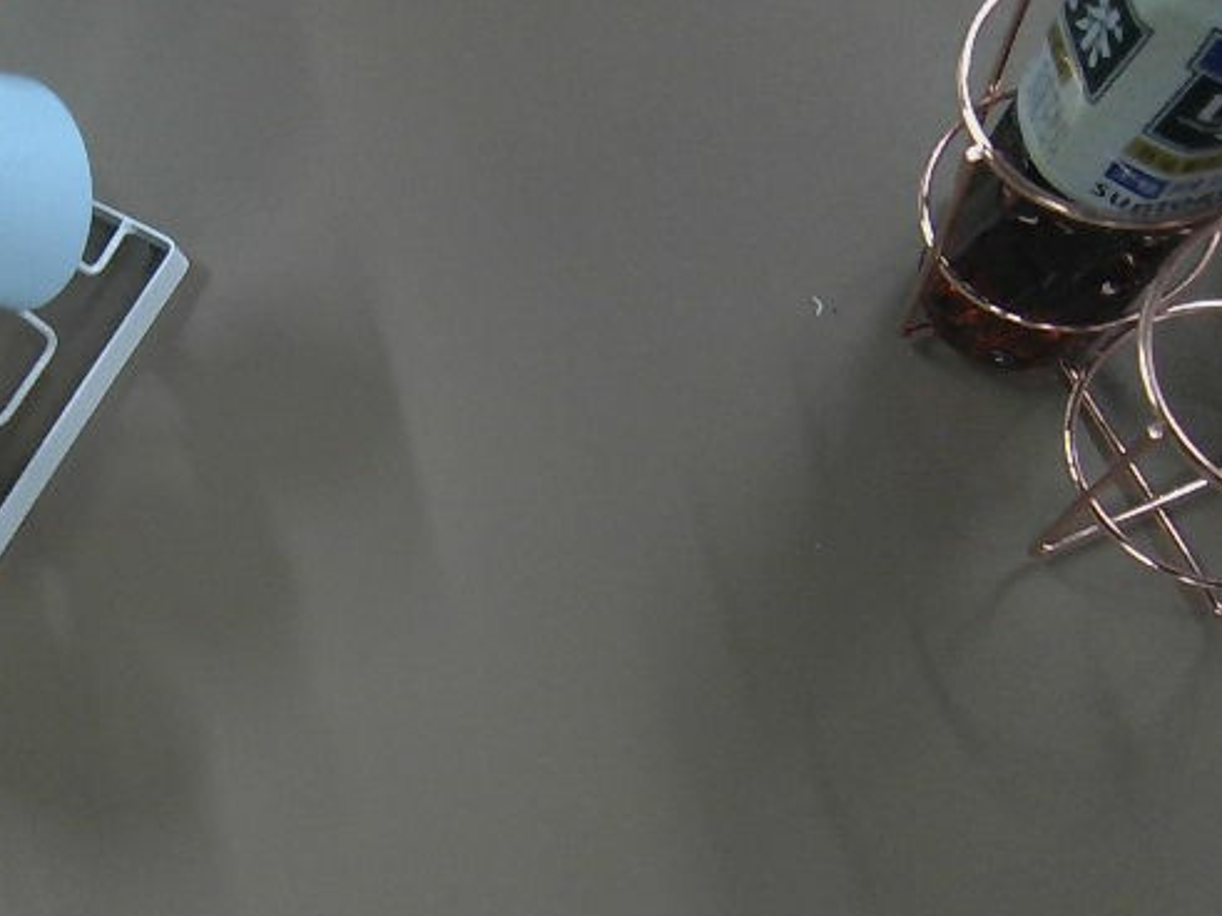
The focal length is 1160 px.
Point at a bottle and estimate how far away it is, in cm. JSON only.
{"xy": [1131, 120], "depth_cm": 26.5}
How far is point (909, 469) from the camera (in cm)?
39.6
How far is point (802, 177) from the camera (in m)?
0.428
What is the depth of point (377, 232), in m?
0.456
